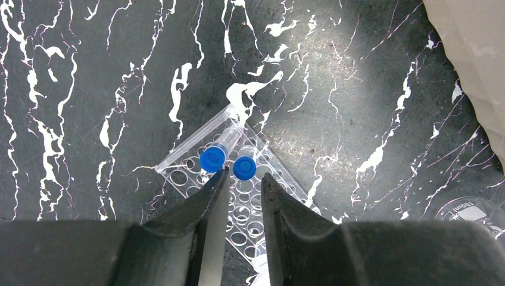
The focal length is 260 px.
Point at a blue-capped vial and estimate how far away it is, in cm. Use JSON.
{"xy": [244, 165], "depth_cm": 14.2}
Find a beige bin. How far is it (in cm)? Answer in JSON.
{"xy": [467, 21], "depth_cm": 13.9}
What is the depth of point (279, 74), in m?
0.204
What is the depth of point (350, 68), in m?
0.198
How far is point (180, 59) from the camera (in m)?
0.206
